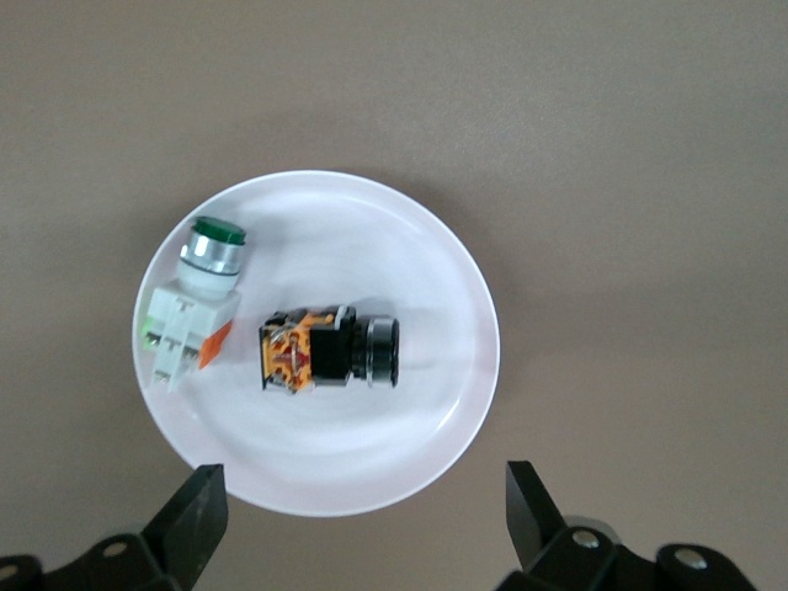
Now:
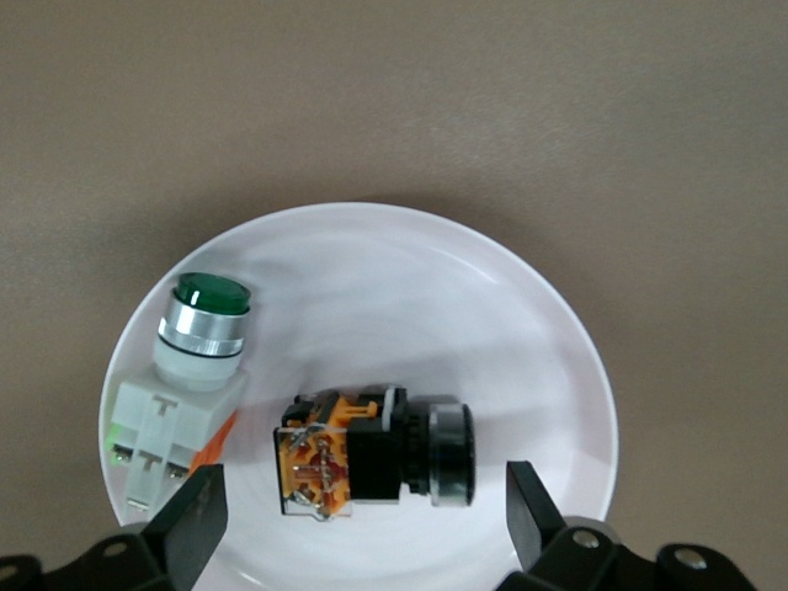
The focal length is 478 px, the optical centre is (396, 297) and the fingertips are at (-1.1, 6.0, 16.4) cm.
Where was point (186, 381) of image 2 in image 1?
[200, 290]
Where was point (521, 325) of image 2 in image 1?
[441, 268]
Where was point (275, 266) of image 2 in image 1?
[265, 215]
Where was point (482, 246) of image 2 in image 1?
[414, 209]
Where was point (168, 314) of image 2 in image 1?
[188, 242]
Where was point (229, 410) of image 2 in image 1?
[227, 317]
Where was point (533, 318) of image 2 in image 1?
[449, 264]
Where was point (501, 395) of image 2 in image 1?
[423, 319]
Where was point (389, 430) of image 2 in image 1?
[339, 328]
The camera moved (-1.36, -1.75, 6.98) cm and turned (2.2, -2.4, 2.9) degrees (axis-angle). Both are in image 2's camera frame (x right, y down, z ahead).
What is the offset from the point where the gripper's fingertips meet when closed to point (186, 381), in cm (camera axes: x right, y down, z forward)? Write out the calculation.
Same point in image 1: (200, 290)
Lens distortion: small
Corrected for the turn = (200, 290) rotated by (-2.2, 2.4, -2.9) degrees = (223, 318)
Parallax in y = 318 - 381 = -63 px
Pixels from centre = 318 - 297 = 21 px
Depth = (focal length · move down - pixels from centre · move ahead) / parallax = (478 · (-1.75) - 21 · 6.98) / (-63) = (-836.5 - 146.58) / (-63) = -983.08 / (-63) = 15.6 cm
Right of the camera = (x - centre x) · depth / focal length = (186 - 396) · 15.6 / 478 = -6.9 cm
Down from the camera = (y - centre y) · depth / focal length = (381 - 297) · 15.6 / 478 = 2.7 cm
From the fingertips = (right, down, depth) - fingertips = (-6.9, 2.7, 15.6) - (-1.1, 6.0, 16.4) = (-5.8, -3.3, -0.8) cm
Between the fingers? no
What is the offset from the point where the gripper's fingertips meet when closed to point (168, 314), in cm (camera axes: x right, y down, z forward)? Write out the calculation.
Same point in image 1: (188, 242)
Lens distortion: small
Corrected for the turn = (188, 242) rotated by (-2.2, 2.4, -2.9) degrees = (210, 271)
Parallax in y = 271 - 314 = -43 px
Pixels from centre = 271 - 297 = -26 px
Depth = (focal length · move down - pixels from centre · move ahead) / parallax = (478 · (-1.75) - (-26) · 6.98) / (-43) = (-836.5 - (-181.48)) / (-43) = -655.02 / (-43) = 15.2 cm
Right of the camera = (x - centre x) · depth / focal length = (168 - 396) · 15.2 / 478 = -7.3 cm
Down from the camera = (y - centre y) · depth / focal length = (314 - 297) · 15.2 / 478 = 0.5 cm
From the fingertips = (right, down, depth) - fingertips = (-7.3, 0.5, 15.2) - (-1.1, 6.0, 16.4) = (-6.2, -5.5, -1.2) cm
Between the fingers? no
